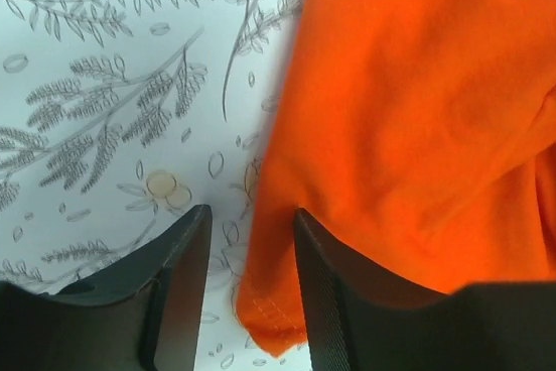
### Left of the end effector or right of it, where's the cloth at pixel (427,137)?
Right.

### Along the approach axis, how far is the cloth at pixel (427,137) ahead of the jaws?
Roughly 1.7 centimetres.

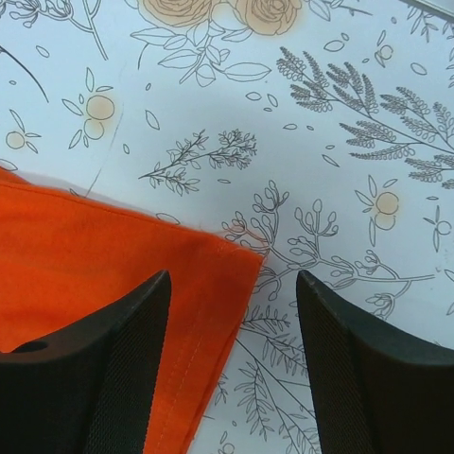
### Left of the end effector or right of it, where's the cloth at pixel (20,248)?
Left.

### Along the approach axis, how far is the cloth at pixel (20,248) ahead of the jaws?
Roughly 2.4 centimetres.

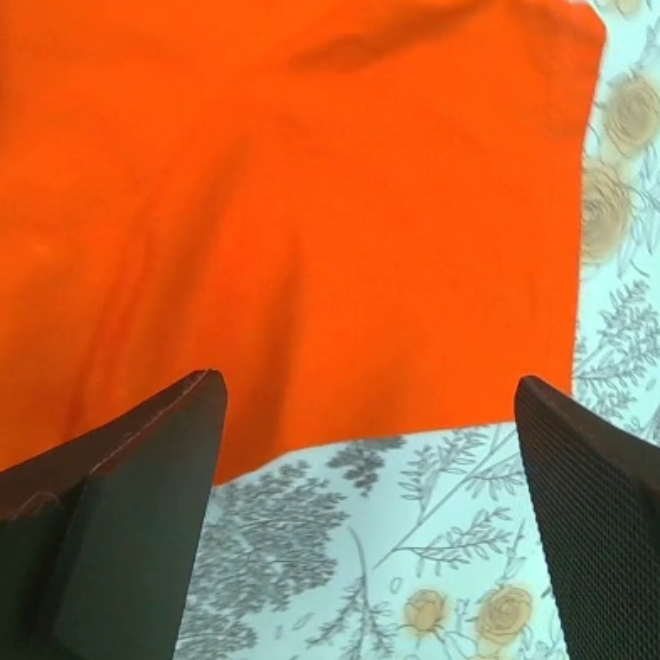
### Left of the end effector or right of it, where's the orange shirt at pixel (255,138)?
Left.

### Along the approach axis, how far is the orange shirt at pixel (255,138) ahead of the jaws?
Roughly 9.1 centimetres.

